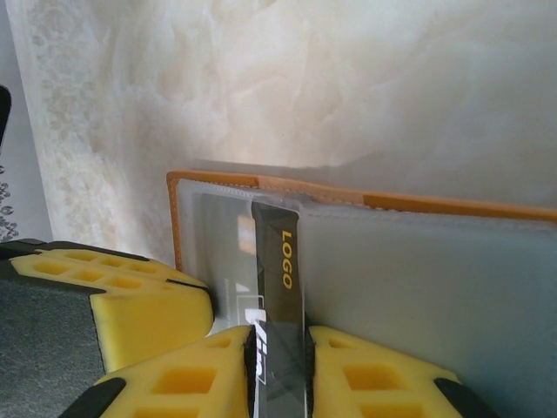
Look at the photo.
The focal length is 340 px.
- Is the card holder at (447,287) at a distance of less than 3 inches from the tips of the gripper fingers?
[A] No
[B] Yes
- B
